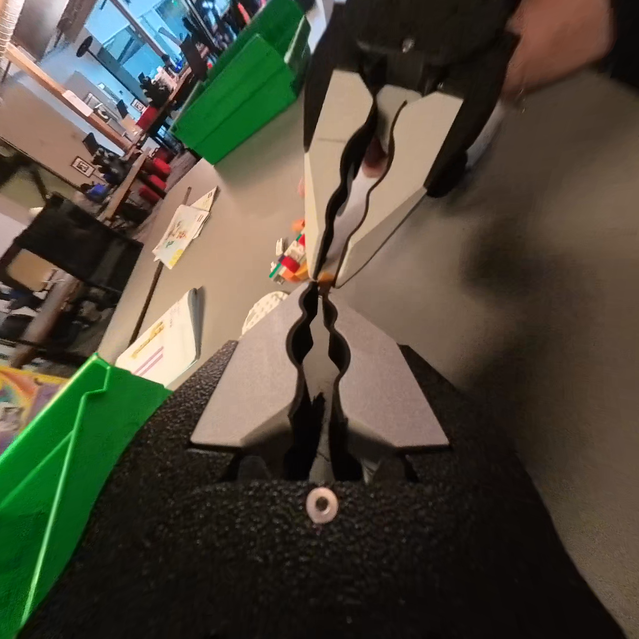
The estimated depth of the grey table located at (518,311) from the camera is 139 mm.
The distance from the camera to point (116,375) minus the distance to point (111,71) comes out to -4782 mm.
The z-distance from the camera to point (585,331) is 120 mm.
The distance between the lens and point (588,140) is 155 mm.
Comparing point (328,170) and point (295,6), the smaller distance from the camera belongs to point (328,170).
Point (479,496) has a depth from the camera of 55 mm.
